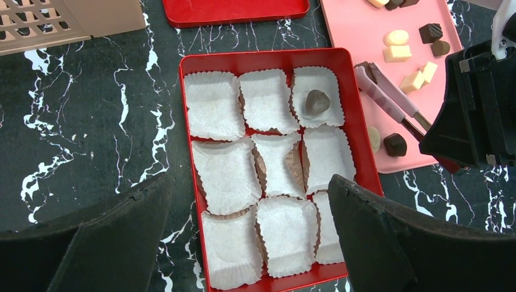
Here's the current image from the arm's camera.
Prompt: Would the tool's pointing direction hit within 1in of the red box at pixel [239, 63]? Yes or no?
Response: no

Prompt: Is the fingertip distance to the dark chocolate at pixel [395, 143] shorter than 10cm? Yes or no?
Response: no

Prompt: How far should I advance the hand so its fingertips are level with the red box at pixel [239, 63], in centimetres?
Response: 19.0cm

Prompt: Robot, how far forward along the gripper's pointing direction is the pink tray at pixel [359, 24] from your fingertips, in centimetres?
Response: 31.5cm

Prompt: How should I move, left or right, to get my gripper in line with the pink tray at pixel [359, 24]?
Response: right

